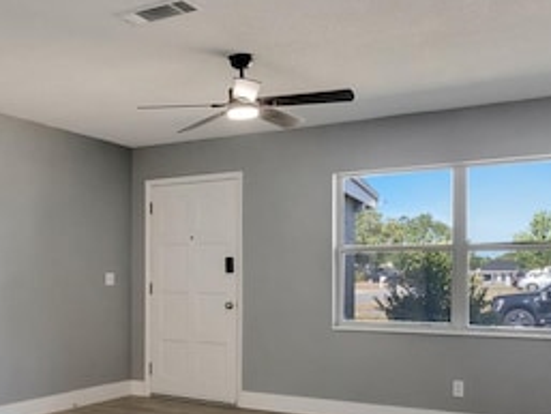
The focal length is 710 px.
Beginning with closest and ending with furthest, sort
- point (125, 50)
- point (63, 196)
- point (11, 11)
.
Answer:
point (11, 11), point (125, 50), point (63, 196)

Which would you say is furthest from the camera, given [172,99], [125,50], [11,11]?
[172,99]

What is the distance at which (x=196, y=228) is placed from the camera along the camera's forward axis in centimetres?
718

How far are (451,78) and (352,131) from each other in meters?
1.41

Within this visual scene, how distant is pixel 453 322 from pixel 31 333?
3.59m

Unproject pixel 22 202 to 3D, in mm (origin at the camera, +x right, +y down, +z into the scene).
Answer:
(-2237, -48, 6023)

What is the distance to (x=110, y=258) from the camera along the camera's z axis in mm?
7160

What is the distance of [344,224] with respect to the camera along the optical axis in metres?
6.65

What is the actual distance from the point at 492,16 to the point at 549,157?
223cm

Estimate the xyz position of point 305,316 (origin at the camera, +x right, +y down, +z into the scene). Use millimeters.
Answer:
(250, 1007, 6609)

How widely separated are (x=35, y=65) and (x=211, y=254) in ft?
10.1

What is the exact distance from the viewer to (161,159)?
740 centimetres

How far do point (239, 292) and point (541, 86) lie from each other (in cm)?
305

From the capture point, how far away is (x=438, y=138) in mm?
6324

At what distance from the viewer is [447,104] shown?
6.09 metres

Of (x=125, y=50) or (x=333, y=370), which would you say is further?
(x=333, y=370)

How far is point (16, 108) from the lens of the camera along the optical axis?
567 centimetres

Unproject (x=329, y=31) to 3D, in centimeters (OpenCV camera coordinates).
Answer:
(27, -97, 417)

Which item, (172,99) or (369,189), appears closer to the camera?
(172,99)

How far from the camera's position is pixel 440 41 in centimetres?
446

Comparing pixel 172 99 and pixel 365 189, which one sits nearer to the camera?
pixel 172 99

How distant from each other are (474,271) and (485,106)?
1325 mm

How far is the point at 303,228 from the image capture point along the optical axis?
22.0 feet
